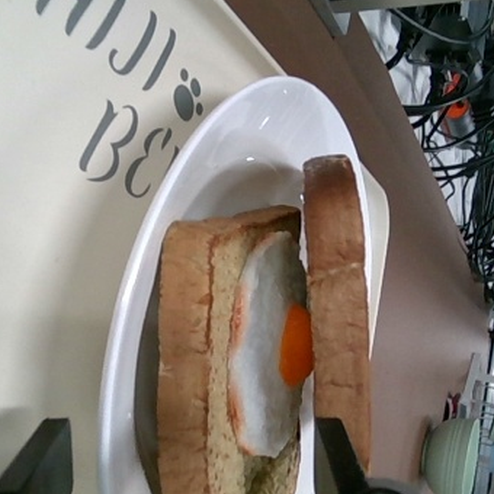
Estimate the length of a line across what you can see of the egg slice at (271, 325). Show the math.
Actual size ≈ 8.3 cm
Endpoints: (266, 457), (275, 233)
Size in pixels = √((275 - 266)² + (457 - 233)²) = 224 px
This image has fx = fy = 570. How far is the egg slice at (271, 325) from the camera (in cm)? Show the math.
Distance = focal length × actual size / size in pixels = 570 × 8.3 / 224 = 21.1 cm
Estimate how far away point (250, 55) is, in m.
0.244
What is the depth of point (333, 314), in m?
0.196
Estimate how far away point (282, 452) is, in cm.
22.4
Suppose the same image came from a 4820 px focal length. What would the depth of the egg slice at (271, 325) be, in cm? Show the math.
Distance = focal length × actual size / size in pixels = 4820 × 8.3 / 224 = 178.6 cm
